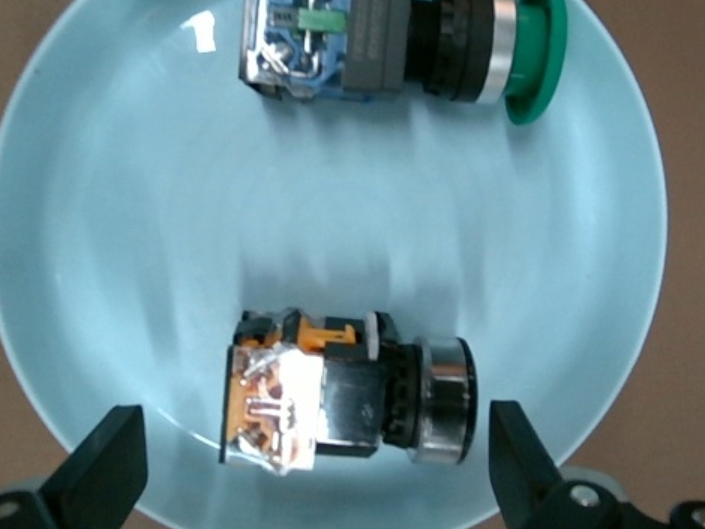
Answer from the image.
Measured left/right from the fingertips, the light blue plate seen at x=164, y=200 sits five centimetres to the left.
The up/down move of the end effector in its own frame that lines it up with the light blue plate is six centimetres up.
